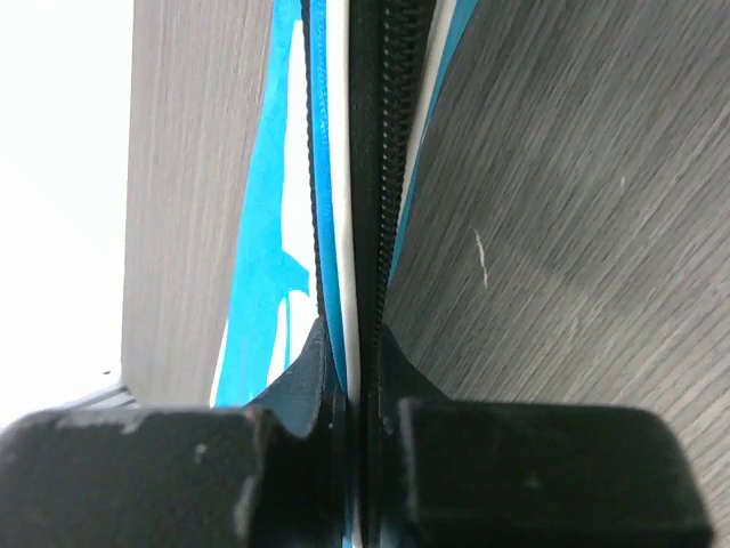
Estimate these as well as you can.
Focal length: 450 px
Q: What's the distance to pixel x=508, y=275 from the camera position?
A: 190 mm
Q: What's the distance to pixel x=581, y=97 from the camera position?
A: 155 mm
Q: What's the distance to pixel x=195, y=441 from the camera position?
A: 32 mm
